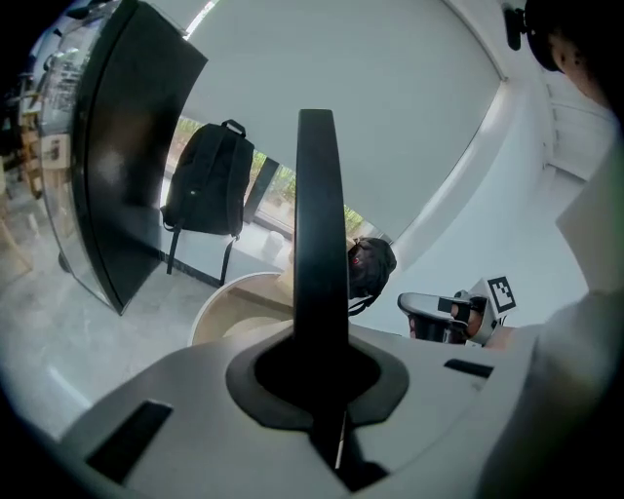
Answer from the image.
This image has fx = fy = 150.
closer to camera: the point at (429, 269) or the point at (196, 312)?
the point at (196, 312)
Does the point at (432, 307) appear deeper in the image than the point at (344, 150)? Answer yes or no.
no
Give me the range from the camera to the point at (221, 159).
21.6 inches
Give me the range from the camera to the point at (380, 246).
30.9 inches
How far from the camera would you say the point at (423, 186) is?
31.2 inches
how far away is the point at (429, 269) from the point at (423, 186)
22.3 inches
